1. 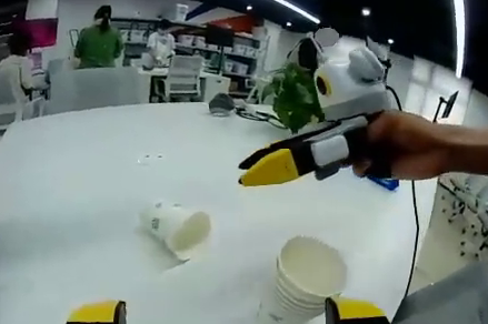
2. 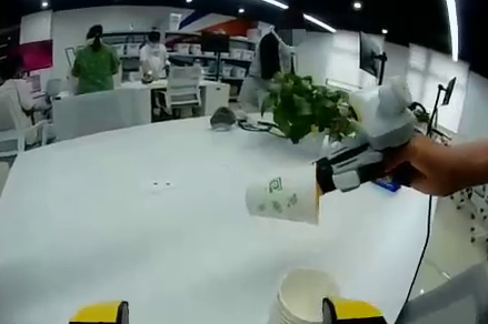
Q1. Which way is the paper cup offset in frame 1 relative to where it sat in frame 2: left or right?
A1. Left

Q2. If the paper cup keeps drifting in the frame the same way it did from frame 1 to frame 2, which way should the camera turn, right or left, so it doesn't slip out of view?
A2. Right

